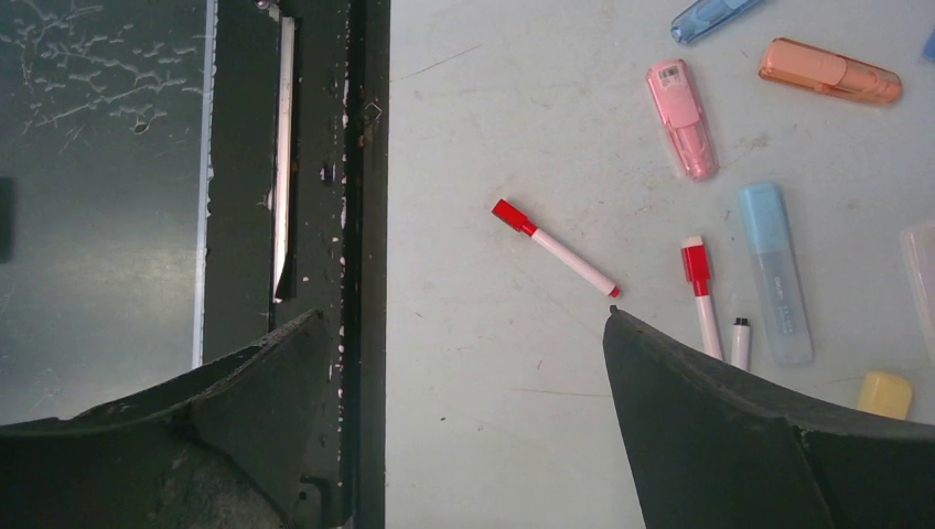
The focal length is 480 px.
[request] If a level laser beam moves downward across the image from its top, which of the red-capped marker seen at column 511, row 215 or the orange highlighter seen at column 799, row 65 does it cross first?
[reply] the orange highlighter
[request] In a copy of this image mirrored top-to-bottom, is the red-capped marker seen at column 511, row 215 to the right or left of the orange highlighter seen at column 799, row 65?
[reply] left
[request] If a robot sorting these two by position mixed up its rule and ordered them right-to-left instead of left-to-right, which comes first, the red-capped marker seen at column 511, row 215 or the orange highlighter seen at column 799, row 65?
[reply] the orange highlighter
